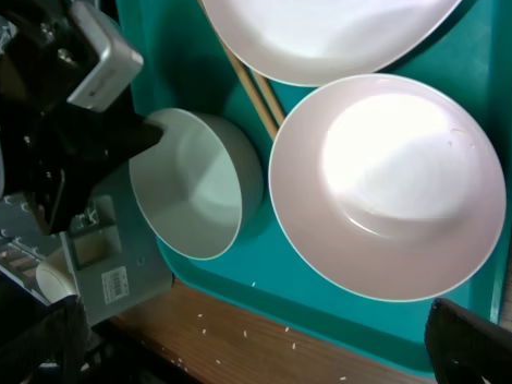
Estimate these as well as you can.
I need to line up with the white bowl @ (x=196, y=175). How far sideways (mm)?
Left by 55 millimeters
Along the gripper's pointing direction, how far is the fingertip plane from the white bowl @ (x=196, y=175) (mm)?
227 millimeters
